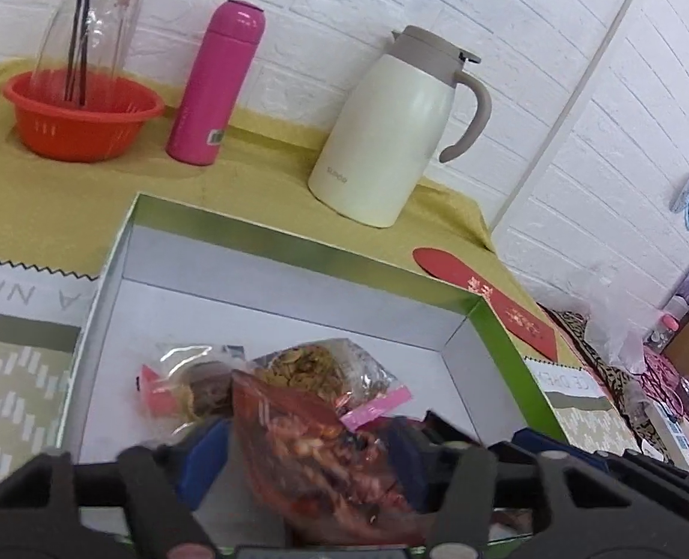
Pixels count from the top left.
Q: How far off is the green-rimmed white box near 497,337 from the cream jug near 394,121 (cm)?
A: 29.7 cm
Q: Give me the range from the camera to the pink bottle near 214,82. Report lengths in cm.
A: 44.6 cm
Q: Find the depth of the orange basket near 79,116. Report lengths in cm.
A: 33.0 cm
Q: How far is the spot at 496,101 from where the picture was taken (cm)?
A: 64.4 cm
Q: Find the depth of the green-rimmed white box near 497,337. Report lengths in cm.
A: 33.3 cm
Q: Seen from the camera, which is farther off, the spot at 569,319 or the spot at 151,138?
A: the spot at 569,319
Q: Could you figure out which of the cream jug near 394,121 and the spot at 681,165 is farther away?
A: the spot at 681,165
